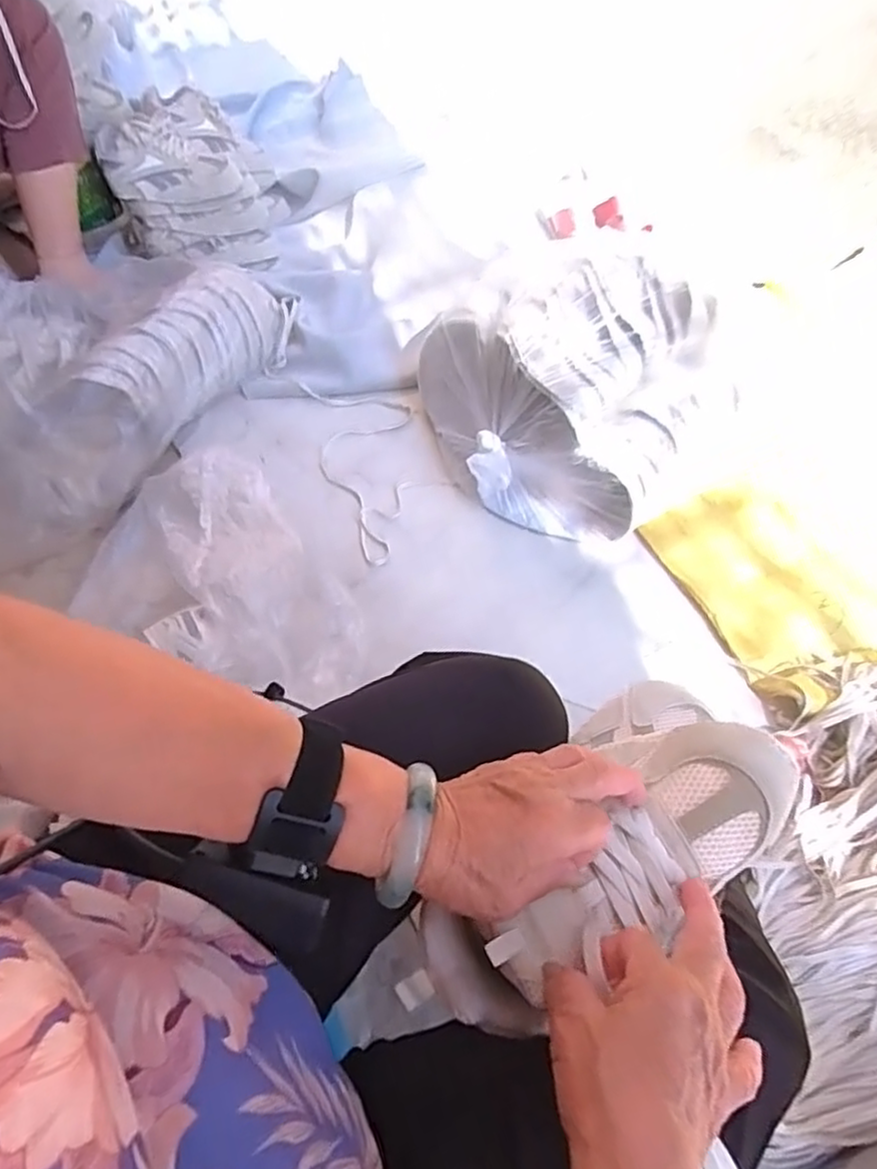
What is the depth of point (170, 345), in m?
0.943
